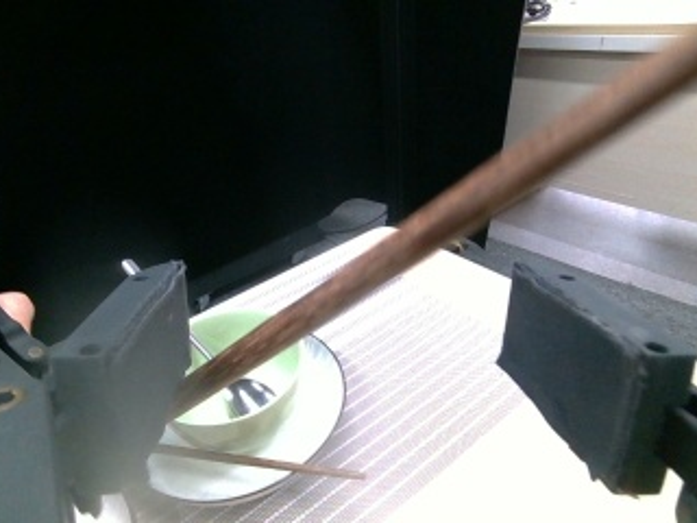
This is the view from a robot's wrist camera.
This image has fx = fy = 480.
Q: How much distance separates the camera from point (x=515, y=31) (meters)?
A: about 1.185m
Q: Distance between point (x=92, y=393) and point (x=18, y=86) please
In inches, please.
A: about 48.9in
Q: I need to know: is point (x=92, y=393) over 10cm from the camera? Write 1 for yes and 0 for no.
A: 0
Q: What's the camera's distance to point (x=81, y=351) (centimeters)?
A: about 6.4cm
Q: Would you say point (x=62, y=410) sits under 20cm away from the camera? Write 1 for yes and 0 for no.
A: 1
